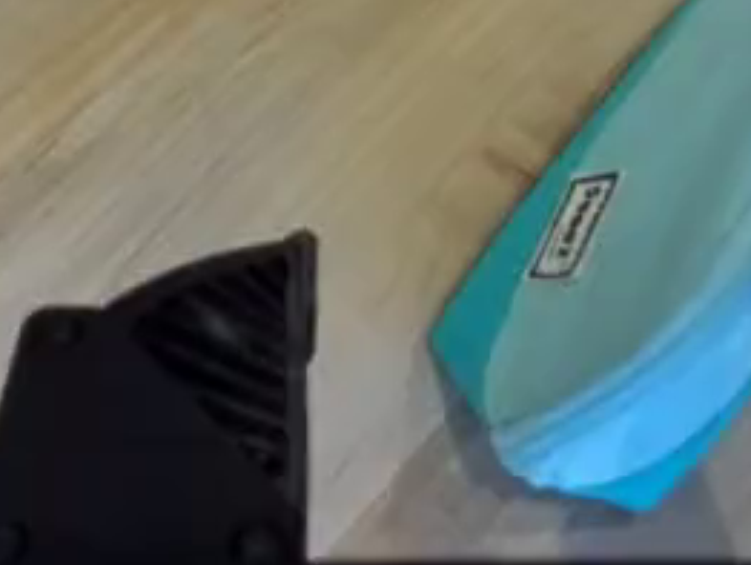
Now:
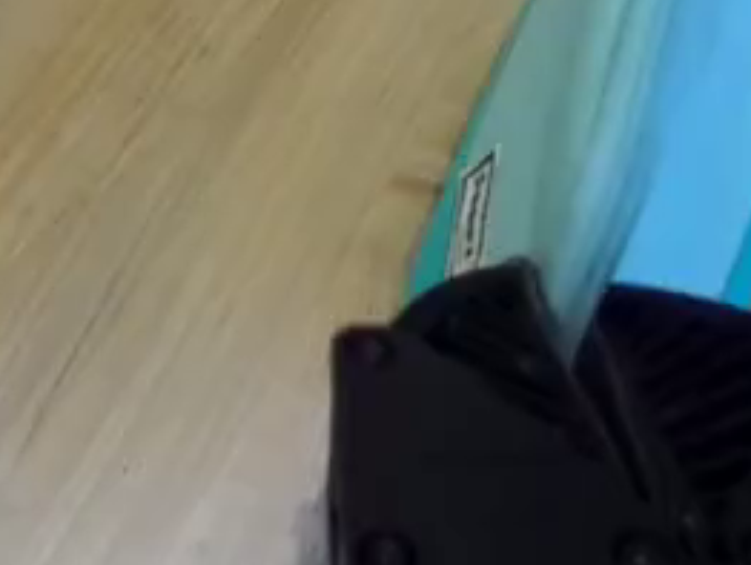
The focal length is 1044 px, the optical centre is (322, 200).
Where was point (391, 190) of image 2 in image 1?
[479, 160]
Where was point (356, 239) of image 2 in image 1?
[437, 194]
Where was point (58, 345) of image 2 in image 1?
[152, 211]
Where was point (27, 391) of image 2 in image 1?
[116, 244]
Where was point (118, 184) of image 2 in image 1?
[237, 81]
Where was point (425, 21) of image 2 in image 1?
[548, 12]
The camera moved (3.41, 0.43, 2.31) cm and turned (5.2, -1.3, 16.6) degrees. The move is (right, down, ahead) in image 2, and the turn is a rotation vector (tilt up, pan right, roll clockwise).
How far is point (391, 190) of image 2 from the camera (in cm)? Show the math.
Match in image 1: (479, 160)
Lens distortion: small
With the camera's turn undone = (479, 160) rotated by (-5.2, 1.3, -16.6) degrees = (498, 207)
Shift in x = 498 - 391 = 107 px
Pixels from centre = 498 - 322 = 176 px
Depth = (focal length * move right - pixels from centre * move ahead) / shift = (1044 * 3.41 - 176 * 2.31) / 107 = (3560.04 - 406.56) / 107 = 3153.48 / 107 = 29.5 cm
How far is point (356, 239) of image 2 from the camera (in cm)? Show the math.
Match in image 1: (437, 194)
Lens distortion: small
With the camera's turn undone = (437, 194) rotated by (-5.2, 1.3, -16.6) degrees = (468, 251)
Shift in x = 468 - 356 = 112 px
Pixels from centre = 468 - 322 = 146 px
Depth = (focal length * move right - pixels from centre * move ahead) / shift = (1044 * 3.41 - 146 * 2.31) / 112 = (3560.04 - 337.26) / 112 = 3222.78 / 112 = 28.8 cm
